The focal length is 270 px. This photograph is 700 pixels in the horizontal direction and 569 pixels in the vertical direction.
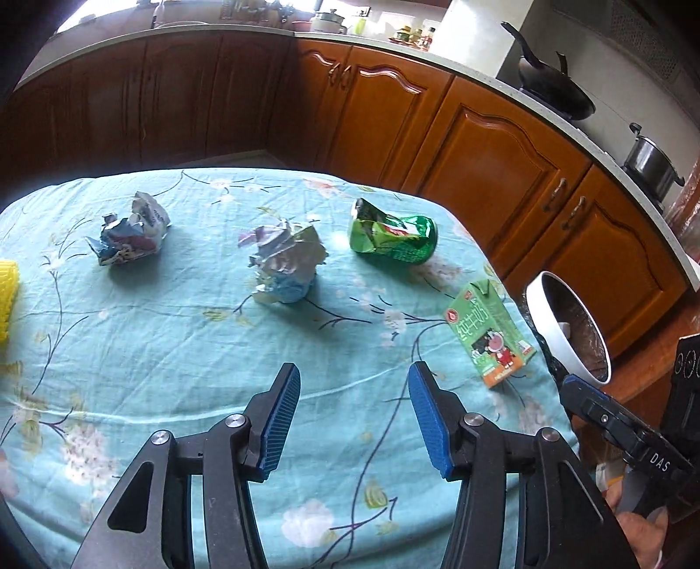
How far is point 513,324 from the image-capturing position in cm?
20.9

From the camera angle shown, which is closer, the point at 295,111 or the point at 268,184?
the point at 268,184

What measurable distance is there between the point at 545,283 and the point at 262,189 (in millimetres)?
437

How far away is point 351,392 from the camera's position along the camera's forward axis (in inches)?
6.84

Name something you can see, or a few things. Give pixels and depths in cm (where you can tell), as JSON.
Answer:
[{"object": "wok", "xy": [556, 94]}, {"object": "crushed green can", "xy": [394, 239], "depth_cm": 23.9}, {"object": "pot", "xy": [652, 162]}, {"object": "teal flowered tablecloth", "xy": [175, 350], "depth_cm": 14.8}, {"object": "green milk carton", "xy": [490, 335], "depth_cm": 20.2}]

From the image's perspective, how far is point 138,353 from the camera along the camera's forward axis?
0.446 feet

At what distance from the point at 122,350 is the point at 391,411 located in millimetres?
192

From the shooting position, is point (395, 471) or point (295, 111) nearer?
point (395, 471)

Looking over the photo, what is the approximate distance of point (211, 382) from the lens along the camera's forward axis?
0.478ft

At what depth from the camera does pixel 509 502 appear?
0.138m

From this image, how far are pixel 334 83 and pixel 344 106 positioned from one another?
0.425 feet

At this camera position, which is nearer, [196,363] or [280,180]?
[196,363]

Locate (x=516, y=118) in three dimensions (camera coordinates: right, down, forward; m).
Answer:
(0.434, -0.479, 0.497)

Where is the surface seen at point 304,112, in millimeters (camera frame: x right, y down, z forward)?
(-220, -855, 1010)

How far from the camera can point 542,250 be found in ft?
2.006

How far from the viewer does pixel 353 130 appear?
2.919 ft

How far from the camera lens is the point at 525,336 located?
0.263 m

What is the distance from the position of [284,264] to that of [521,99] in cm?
74.1
